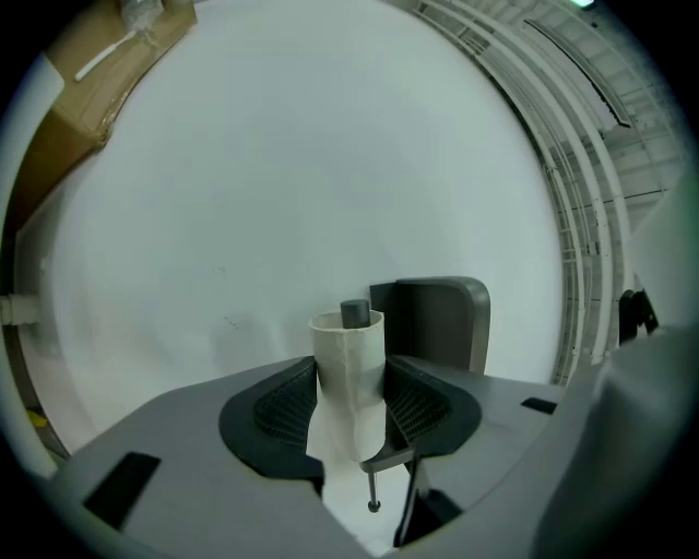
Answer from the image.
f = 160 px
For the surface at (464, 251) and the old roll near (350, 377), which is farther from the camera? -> surface at (464, 251)
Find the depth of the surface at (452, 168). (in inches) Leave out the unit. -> 9.6
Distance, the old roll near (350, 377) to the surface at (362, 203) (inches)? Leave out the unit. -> 7.1
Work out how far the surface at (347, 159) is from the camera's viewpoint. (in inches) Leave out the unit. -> 7.2
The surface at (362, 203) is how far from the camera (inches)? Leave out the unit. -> 7.5
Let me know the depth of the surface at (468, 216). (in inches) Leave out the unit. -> 9.9
